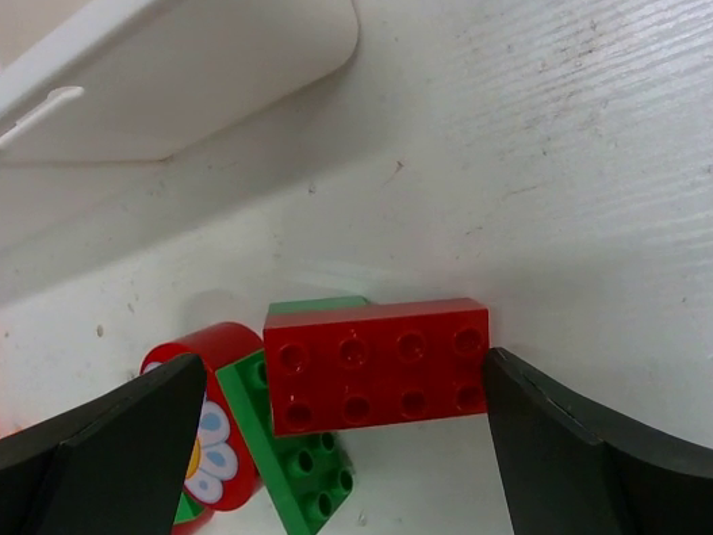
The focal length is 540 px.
The green brick at (x=291, y=451) lies at roughly 17.6 centimetres from the camera.
The distance from the camera to the spot at (x=570, y=176) comes out to 15.2 centimetres.
Comparing the spot at (x=214, y=396) and the spot at (x=659, y=486), the more distant object is the spot at (x=214, y=396).
The distance from the camera to the spot at (x=222, y=151) comes out to 20.0 centimetres.
From where the picture was taken, the spot at (x=371, y=457) is about 19.2 centimetres away.
A straight line from the spot at (x=351, y=354) to the green brick at (x=291, y=451) would be 5.3 centimetres long.
